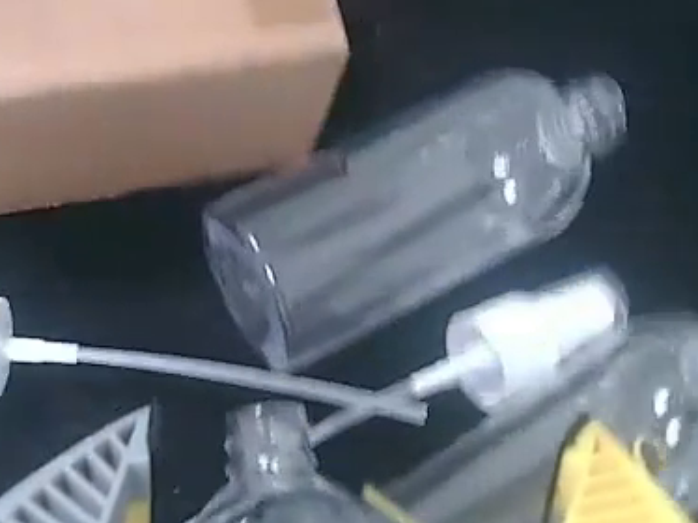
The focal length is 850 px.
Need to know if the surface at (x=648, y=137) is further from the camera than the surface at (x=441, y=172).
Yes.
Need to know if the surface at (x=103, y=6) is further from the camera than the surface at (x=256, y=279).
Yes.
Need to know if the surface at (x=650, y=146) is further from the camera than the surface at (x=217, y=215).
Yes.
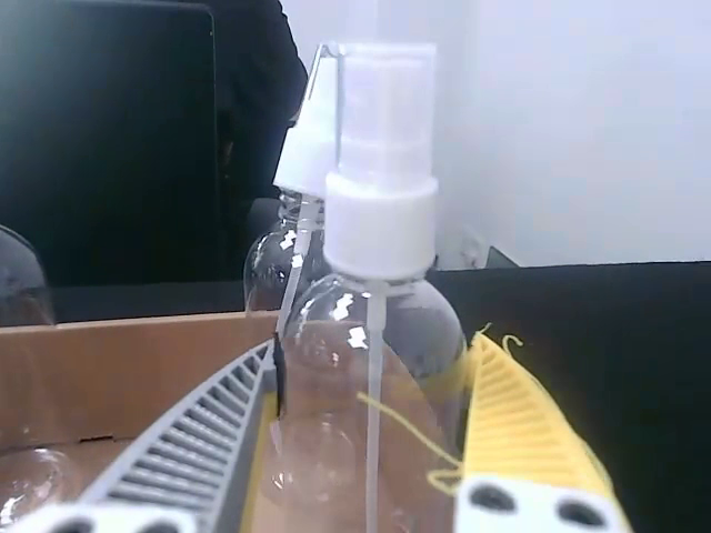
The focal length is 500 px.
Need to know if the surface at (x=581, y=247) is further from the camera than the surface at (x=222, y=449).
Yes.
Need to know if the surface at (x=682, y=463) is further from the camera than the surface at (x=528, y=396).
Yes.
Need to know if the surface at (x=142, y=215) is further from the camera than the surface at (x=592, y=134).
No.
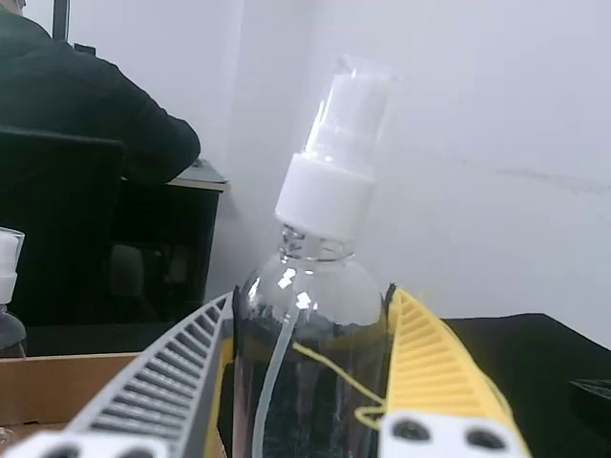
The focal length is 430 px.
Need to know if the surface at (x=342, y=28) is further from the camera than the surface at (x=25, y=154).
Yes.
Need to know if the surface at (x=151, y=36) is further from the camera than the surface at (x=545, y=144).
Yes.
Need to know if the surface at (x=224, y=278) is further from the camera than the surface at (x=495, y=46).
Yes.
